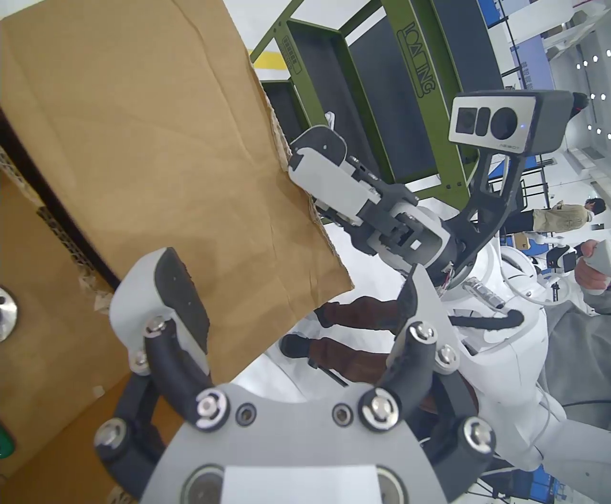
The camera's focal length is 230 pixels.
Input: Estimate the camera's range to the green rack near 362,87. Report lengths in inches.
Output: 35.3 inches
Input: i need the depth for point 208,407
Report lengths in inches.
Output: 2.3 inches
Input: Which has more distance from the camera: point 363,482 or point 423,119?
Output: point 423,119
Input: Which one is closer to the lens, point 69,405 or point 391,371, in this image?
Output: point 391,371
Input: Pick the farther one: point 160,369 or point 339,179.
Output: point 339,179
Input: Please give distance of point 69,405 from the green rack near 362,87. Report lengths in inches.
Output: 46.5 inches
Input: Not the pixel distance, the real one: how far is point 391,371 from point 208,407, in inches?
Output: 2.2 inches
